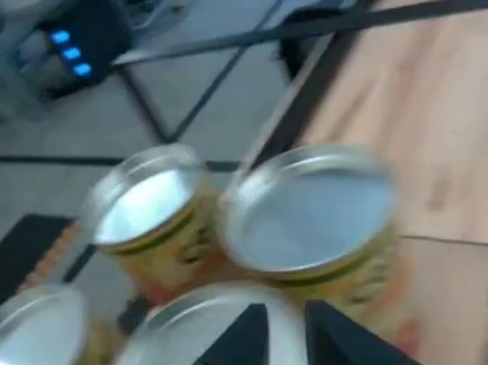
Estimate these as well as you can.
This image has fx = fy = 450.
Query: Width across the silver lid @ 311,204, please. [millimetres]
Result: Somewhere near 68 mm.
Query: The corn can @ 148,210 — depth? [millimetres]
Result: That's 217 mm.
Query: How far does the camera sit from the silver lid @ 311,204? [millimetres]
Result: Somewhere near 179 mm.
